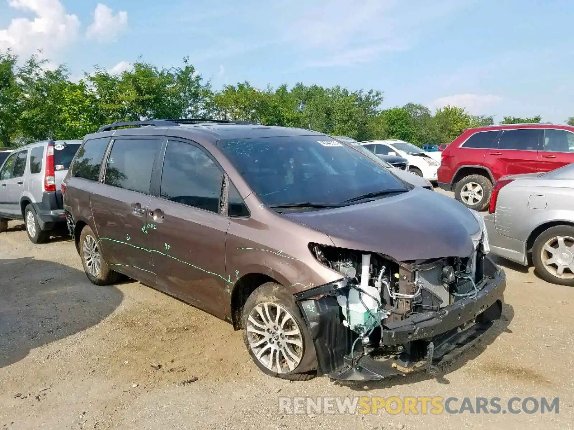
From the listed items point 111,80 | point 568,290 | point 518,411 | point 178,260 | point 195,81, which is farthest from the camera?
point 195,81

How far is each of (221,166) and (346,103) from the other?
122ft

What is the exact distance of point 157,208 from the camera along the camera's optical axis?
4273mm

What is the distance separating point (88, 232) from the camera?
5.74 m

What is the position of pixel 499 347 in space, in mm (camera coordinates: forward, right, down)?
(3783, 1729, 1081)

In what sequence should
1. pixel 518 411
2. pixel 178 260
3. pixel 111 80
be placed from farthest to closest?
1. pixel 111 80
2. pixel 178 260
3. pixel 518 411

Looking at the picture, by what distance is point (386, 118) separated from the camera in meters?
56.0

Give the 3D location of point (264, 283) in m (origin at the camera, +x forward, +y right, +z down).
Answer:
(3.42, -0.17, 0.51)

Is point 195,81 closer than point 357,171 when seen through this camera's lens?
No

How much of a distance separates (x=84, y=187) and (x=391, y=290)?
4133mm

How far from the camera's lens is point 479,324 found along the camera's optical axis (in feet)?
11.8

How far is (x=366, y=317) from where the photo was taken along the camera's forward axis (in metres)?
2.92

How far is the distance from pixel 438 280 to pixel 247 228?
1.41m

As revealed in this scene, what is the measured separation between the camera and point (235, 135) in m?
4.13

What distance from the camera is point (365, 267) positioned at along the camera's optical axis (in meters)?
3.05

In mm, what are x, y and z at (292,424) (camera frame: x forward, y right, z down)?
(2943, 35, 1327)

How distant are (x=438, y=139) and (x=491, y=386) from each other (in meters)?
60.5

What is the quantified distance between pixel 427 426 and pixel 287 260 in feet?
4.40

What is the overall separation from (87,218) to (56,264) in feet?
6.66

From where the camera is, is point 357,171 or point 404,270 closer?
point 404,270

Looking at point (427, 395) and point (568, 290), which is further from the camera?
point (568, 290)

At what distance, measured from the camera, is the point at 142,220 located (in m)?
4.46

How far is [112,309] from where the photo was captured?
5074mm
